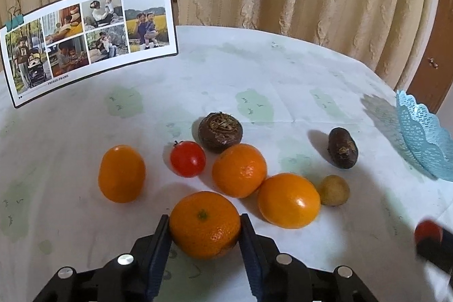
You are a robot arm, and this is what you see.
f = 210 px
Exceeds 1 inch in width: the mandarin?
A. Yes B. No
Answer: A. Yes
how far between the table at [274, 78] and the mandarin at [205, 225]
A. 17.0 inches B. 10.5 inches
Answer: B. 10.5 inches
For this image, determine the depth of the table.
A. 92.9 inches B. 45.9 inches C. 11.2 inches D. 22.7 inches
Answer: C. 11.2 inches
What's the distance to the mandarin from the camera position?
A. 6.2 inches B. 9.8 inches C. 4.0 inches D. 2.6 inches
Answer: C. 4.0 inches
